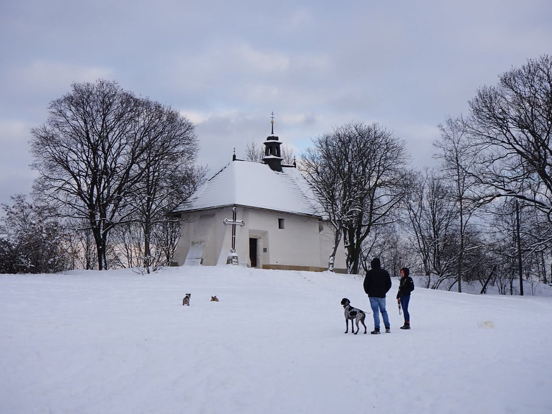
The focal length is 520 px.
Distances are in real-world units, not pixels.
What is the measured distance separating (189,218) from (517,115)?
21.1 metres

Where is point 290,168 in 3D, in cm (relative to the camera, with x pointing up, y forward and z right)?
(306, 4168, 114)

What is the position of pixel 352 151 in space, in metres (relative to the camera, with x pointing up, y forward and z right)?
(3.84, 36.14, 5.29)

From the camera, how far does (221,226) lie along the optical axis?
1308 inches

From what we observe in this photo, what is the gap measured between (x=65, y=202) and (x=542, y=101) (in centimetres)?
2838

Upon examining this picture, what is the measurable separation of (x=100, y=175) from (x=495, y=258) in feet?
82.4

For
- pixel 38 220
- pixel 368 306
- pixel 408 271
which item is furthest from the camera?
pixel 38 220

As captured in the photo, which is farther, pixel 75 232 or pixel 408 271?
pixel 75 232

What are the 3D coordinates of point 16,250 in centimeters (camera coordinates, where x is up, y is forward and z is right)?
(-218, 2638, -1310)

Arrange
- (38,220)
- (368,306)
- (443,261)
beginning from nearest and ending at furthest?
(368,306) < (38,220) < (443,261)

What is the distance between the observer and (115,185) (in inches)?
1352

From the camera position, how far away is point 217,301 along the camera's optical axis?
61.2 ft

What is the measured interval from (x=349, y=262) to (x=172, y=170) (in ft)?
45.3

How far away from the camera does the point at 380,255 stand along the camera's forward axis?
55661 mm

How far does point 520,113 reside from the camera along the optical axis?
28.4 m

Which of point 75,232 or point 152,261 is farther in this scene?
point 75,232

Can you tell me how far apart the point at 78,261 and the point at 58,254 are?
77.4 ft

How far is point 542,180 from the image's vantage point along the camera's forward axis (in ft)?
93.2

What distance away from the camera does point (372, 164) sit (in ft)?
118

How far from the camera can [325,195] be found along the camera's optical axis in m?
34.7

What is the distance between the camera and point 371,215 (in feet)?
122

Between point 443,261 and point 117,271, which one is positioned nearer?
point 117,271

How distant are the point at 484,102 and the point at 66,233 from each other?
86.1ft
